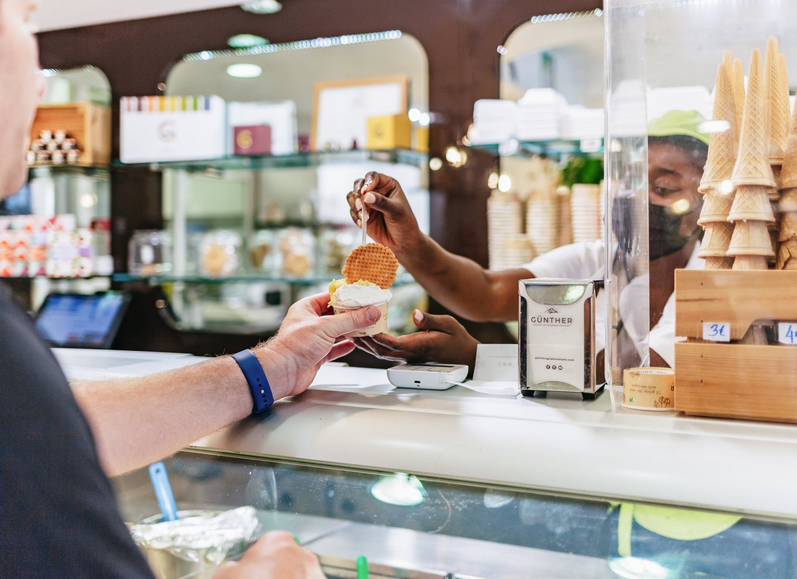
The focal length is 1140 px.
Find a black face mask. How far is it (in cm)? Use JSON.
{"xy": [656, 228], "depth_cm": 178.4}
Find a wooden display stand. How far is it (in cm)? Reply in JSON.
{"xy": [79, 128], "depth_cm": 434.5}
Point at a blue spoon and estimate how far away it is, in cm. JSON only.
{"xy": [163, 491], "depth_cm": 195.3}
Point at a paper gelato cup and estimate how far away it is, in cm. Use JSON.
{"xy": [371, 328], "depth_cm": 189.2}
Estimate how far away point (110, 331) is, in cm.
410.0
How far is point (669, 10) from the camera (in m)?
1.763
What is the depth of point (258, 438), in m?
1.747
